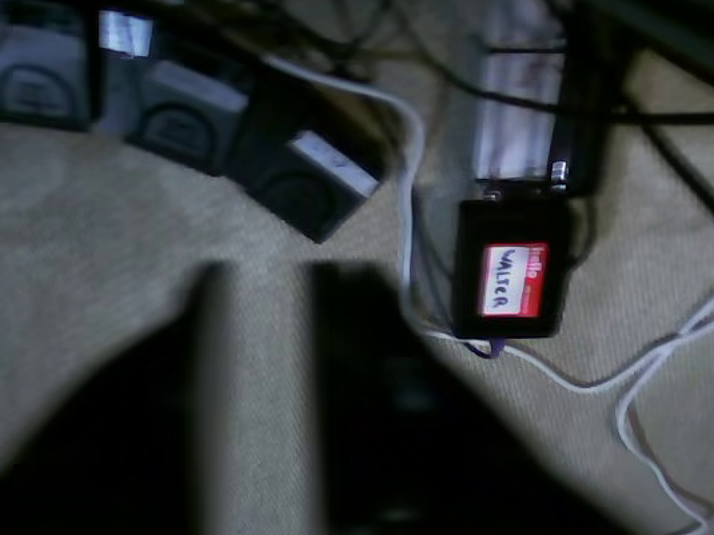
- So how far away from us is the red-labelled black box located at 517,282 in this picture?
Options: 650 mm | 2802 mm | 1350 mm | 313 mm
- 650 mm
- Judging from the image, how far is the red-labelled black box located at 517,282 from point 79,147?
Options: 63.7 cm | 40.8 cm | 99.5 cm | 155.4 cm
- 40.8 cm
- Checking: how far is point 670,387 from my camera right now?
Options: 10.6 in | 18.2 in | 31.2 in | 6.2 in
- 31.2 in
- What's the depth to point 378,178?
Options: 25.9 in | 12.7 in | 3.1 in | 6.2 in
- 25.9 in
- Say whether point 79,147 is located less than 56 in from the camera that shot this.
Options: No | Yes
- Yes
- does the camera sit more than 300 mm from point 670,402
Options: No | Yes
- Yes
